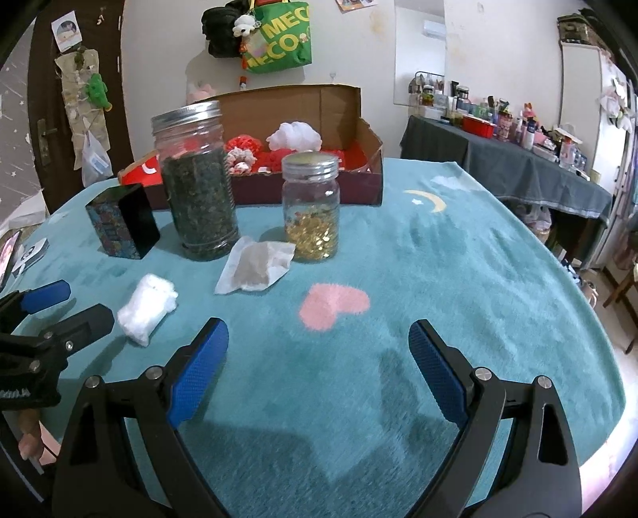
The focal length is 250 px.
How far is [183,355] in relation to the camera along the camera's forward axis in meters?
0.078

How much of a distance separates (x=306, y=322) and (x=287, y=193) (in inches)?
3.52

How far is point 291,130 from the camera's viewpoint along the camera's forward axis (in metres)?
0.369

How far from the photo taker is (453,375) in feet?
0.219

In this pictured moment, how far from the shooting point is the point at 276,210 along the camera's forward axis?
268 millimetres

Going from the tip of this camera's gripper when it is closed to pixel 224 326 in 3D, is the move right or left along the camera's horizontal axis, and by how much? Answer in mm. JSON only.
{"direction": "left", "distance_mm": 47}

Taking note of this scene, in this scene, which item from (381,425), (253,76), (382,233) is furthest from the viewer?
(253,76)

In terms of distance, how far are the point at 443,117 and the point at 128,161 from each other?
200.8cm

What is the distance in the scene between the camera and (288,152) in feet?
1.124

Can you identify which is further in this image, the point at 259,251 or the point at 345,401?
the point at 259,251

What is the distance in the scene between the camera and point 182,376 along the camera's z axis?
0.067 meters

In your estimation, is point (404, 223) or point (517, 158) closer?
point (404, 223)

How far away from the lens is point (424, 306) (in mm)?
152

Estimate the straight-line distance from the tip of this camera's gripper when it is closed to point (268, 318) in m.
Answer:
0.038

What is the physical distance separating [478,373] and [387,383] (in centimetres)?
5.7

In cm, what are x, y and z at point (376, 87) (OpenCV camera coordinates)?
(31.6, -88.8, 106.3)

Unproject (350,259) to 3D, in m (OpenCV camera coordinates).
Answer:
(0.027, 0.004, 0.195)

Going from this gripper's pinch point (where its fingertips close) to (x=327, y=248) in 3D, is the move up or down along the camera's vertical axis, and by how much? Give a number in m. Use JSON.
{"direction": "up", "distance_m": 0.041}

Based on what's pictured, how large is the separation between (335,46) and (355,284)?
1341 millimetres

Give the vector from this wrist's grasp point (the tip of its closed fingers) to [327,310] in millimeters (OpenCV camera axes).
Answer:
(6, -1, 25)

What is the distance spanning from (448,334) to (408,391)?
0.048m

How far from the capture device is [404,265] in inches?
7.40

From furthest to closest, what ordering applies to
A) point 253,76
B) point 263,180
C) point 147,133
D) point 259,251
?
point 147,133 > point 253,76 > point 263,180 > point 259,251

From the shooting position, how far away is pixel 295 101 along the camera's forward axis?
1.364 feet

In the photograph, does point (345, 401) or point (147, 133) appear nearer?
point (345, 401)

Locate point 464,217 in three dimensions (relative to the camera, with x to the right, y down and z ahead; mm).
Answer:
(176, -44, 254)

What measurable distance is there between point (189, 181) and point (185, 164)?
1.3cm
